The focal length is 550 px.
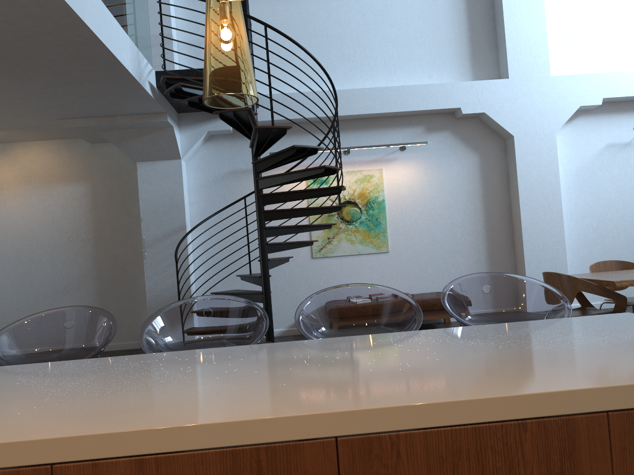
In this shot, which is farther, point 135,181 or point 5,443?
point 135,181

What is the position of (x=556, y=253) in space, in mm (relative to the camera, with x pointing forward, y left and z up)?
(7639, -3329, -220)

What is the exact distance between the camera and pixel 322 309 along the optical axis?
2436 mm

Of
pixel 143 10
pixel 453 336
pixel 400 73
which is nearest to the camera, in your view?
pixel 453 336

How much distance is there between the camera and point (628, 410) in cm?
113

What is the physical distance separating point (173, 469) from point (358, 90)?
22.9 feet

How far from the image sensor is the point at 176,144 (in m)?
7.26

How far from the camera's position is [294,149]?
5.50 metres

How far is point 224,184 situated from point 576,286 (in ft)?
15.9

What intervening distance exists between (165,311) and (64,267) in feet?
19.5

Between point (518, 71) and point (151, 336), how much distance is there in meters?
6.99

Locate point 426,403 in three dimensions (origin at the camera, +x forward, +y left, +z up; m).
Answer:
(1.11, -0.22, -0.34)

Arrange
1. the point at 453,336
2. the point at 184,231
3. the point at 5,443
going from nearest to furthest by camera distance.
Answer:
the point at 5,443, the point at 453,336, the point at 184,231

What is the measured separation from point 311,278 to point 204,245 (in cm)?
157

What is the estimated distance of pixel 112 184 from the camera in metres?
7.68

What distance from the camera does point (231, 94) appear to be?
1.54 meters

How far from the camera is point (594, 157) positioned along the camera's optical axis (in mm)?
8009

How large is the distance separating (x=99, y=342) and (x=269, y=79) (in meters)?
3.65

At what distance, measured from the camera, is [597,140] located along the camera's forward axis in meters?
8.01

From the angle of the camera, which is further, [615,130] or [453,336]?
[615,130]

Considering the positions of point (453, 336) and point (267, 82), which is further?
point (267, 82)

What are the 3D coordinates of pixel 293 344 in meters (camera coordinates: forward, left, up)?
(1.93, 0.08, -0.38)

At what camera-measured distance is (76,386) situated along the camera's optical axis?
4.97ft
